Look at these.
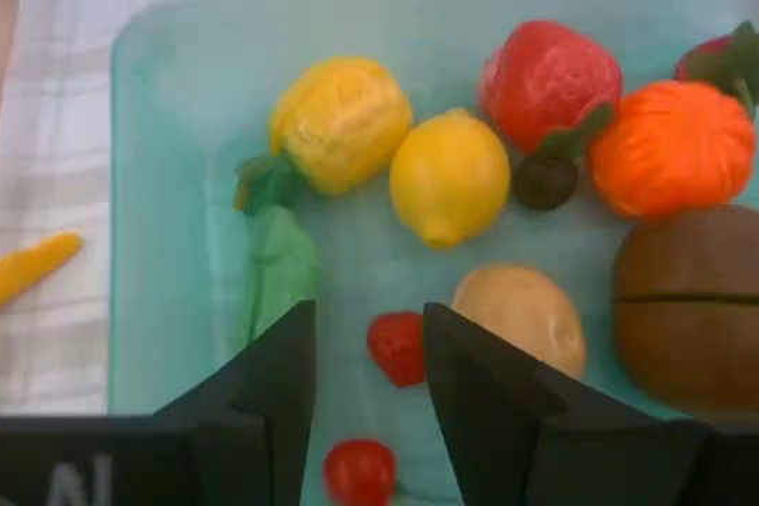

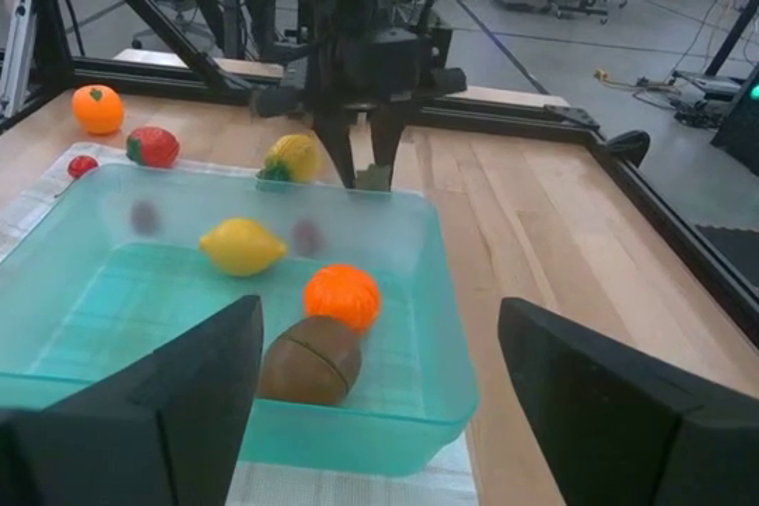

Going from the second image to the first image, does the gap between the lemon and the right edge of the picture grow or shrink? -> shrink
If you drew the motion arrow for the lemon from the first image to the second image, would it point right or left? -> left
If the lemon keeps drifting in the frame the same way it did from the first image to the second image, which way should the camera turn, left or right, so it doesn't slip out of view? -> left
